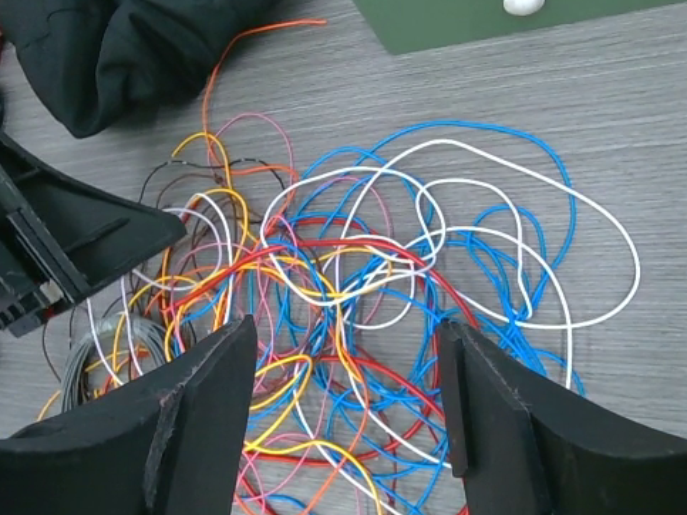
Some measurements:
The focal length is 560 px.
Query: Depth of the point at (160, 120) from the viewer? Answer in a sentence.
Result: That's 448 mm.
Query: The point at (22, 201) or the point at (474, 76): which one is farther away from the camera? Answer in a sentence.
Result: The more distant is the point at (474, 76).
Query: distance from camera to the point at (276, 221)? Answer in a sentence.
Result: The depth is 377 mm.
Query: the depth at the point at (672, 67)? Answer in a sentence.
Result: The point at (672, 67) sits about 292 mm away.
Query: Which lies at the greater depth: the point at (539, 16) or the point at (7, 300)? Tell me briefly.
Result: The point at (539, 16).
Query: Find the distance between the point at (22, 201) and the point at (7, 300). Tell me briefly.
Result: Somewhere around 45 mm.
